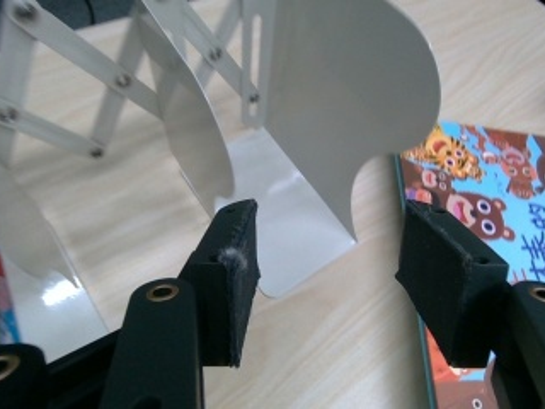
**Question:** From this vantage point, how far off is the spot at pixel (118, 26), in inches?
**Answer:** Approx. 15.6 inches.

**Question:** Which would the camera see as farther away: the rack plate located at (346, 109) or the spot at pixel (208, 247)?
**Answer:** The rack plate located at (346, 109).

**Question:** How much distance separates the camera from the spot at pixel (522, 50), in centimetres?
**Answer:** Approx. 45.0 centimetres.

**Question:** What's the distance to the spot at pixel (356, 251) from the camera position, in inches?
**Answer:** Approx. 11.4 inches.

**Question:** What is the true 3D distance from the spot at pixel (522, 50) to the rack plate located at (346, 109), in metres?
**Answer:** Approx. 0.379 metres.

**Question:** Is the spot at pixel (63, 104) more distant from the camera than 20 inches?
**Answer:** No.

